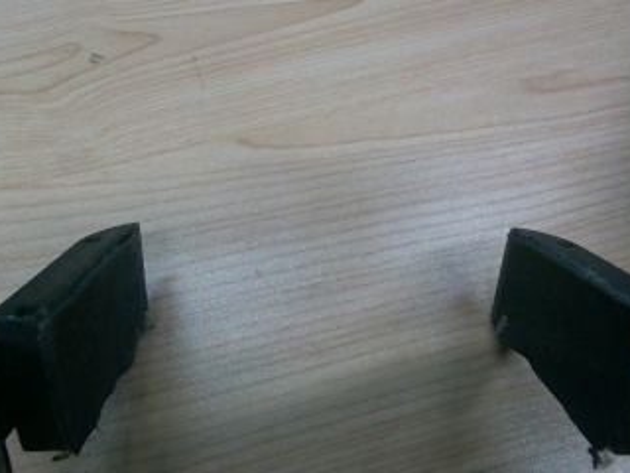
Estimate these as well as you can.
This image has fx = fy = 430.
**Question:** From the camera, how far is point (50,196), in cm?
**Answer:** 13.3 centimeters

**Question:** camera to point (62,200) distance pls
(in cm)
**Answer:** 13.3 centimeters

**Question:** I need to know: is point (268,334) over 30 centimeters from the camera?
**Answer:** nope

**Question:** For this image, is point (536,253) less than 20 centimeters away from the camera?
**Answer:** yep

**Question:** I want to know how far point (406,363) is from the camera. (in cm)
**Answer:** 12.9 centimeters

